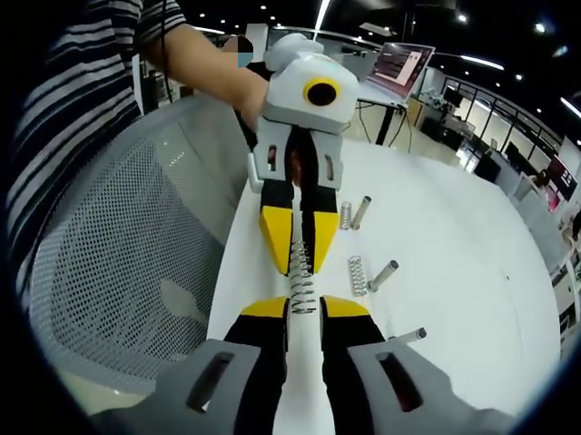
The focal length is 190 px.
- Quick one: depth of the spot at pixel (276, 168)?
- 144 millimeters
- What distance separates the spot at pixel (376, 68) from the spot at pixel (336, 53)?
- 4519 millimeters
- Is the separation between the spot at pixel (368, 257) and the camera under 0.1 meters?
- No
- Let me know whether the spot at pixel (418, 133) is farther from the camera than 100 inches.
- Yes
